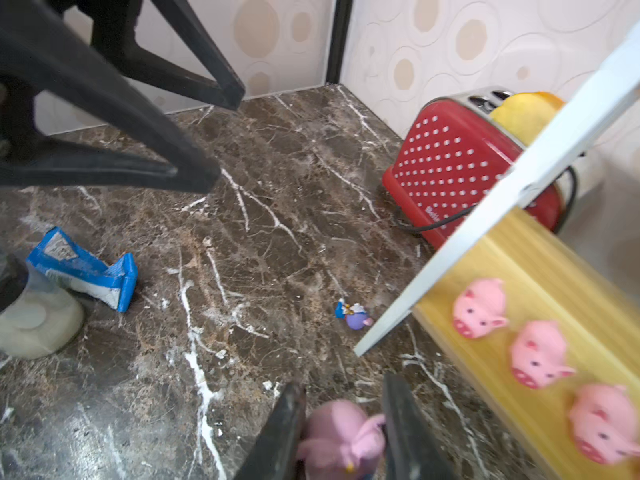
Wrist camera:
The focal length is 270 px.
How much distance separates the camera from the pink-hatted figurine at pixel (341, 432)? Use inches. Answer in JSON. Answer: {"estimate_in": 3.3}
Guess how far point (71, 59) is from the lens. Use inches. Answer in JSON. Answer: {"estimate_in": 3.1}
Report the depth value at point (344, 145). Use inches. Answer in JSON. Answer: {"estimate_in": 22.5}
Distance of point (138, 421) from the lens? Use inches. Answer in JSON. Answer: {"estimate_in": 11.0}
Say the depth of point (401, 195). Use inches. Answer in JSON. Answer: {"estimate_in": 18.4}
